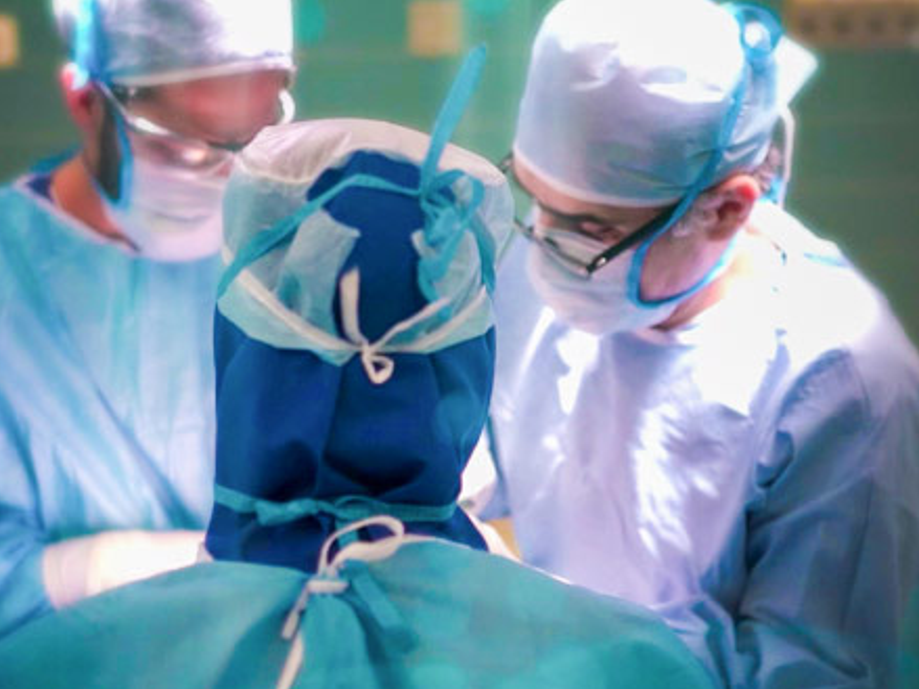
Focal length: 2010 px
distance the white surgical cap at (647, 95) to the surgeon wearing eyeglasses at (710, 375) ... 0.23 m
the eyeglasses at (187, 143) length estimate ... 0.14 m
the white surgical cap at (647, 95) camera depth ... 1.51 m
